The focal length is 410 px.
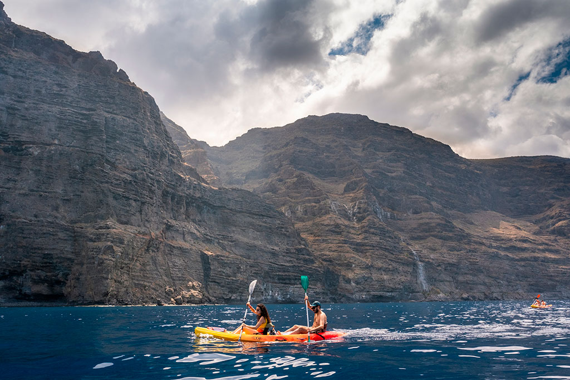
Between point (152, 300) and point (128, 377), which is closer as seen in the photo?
point (128, 377)

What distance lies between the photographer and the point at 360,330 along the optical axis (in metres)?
29.3

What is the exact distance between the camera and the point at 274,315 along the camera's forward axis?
50.2m

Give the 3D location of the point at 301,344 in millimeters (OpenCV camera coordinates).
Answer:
(858, 7790, 20875)

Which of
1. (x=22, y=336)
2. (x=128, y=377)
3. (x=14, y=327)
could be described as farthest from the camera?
(x=14, y=327)

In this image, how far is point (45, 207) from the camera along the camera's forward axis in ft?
244

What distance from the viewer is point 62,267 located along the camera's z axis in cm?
6806

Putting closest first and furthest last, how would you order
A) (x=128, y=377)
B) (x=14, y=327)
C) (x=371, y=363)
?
(x=128, y=377) → (x=371, y=363) → (x=14, y=327)

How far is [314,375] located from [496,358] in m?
7.49

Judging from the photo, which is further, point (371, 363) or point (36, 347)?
point (36, 347)

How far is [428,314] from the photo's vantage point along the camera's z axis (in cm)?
5356

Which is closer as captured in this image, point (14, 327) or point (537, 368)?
point (537, 368)

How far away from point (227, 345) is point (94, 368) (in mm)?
7258

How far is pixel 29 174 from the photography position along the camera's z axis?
76.4 meters

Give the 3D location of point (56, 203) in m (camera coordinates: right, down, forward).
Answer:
(-42.10, 2.46, 76.12)

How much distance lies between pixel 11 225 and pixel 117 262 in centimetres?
1742

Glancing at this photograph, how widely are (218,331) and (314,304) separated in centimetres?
539

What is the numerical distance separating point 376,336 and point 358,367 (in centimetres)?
1099

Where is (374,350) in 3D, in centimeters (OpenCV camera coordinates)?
(391, 703, 1806)

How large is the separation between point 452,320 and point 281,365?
3058 centimetres

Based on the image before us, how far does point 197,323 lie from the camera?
34531 mm

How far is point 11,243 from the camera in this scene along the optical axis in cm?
6631

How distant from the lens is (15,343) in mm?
19750
